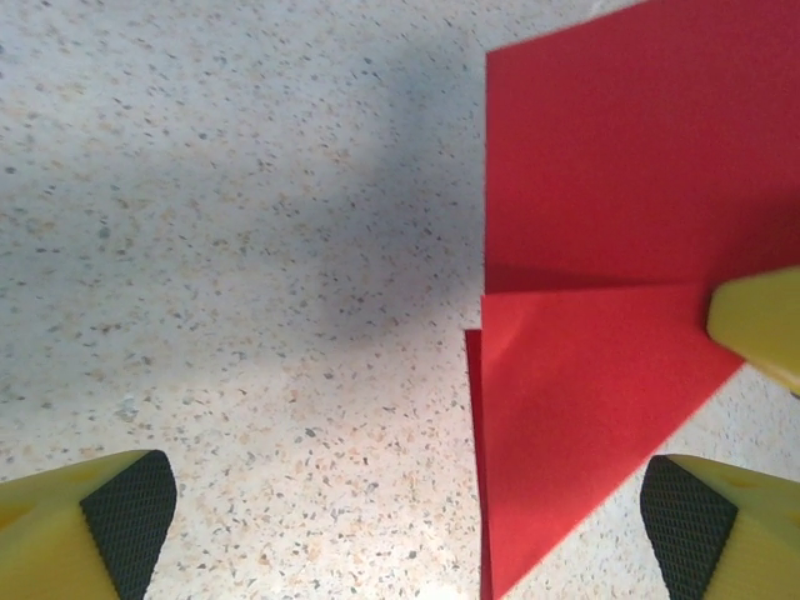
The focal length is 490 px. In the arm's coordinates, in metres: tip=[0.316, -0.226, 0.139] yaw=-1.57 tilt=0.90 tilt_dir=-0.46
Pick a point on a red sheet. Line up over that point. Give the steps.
Red sheet: pixel (643, 125)
Going straight down, the gripper lands at: (256, 462)
Gap right in the image ~ 0.084 m
Gap up in the image ~ 0.106 m
Image right, in the arm's axes = (cos(yaw), sin(yaw)) = (cos(-1.57), sin(-1.57)) = (0.001, -1.000)
Image up, in the arm's axes = (-sin(yaw), cos(yaw)) = (1.000, 0.001)
Move = gap right * image right + gap up * image up = 0.084 * (0.001, -1.000) + 0.106 * (1.000, 0.001) = (0.106, -0.084) m
New position = tip + move = (0.316, -0.226) + (0.106, -0.084) = (0.422, -0.310) m
Length of the move = sqrt(0.106**2 + (-0.084)**2) = 0.135 m
Lined up before the move (within 0.02 m)? 0.135 >= 0.02, so no
